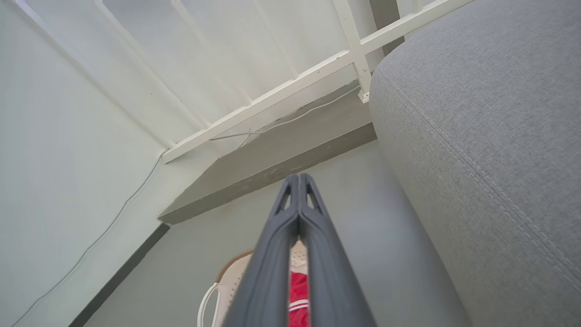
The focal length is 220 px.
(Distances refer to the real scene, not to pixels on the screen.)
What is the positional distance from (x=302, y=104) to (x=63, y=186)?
0.967m

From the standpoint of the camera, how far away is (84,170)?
2.525ft

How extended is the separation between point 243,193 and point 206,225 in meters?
0.195

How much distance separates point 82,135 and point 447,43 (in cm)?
105.1

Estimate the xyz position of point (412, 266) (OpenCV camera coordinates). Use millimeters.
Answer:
(239, 206, 431)

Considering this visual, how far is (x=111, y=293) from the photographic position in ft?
2.921

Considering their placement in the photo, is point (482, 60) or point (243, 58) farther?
point (243, 58)

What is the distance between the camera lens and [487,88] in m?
0.217

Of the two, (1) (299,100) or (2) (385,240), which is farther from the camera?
(1) (299,100)

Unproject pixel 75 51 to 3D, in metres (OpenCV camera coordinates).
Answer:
(-0.704, -0.361, 0.686)

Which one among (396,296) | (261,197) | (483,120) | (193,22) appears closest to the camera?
(483,120)

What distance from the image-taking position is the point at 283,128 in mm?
967

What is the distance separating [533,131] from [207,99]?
3.437 ft

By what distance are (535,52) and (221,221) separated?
883mm

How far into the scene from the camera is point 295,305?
1.355 feet

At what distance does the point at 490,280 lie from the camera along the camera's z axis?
0.584 ft

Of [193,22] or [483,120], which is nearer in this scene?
[483,120]

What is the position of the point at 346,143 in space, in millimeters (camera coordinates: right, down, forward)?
(185, -60, 746)

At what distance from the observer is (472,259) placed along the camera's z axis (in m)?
0.199

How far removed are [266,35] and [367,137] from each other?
54.7 cm

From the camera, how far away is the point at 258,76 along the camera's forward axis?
0.951 metres

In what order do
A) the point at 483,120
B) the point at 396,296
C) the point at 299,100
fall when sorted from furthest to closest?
the point at 299,100
the point at 396,296
the point at 483,120

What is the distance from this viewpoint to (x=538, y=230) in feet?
0.446
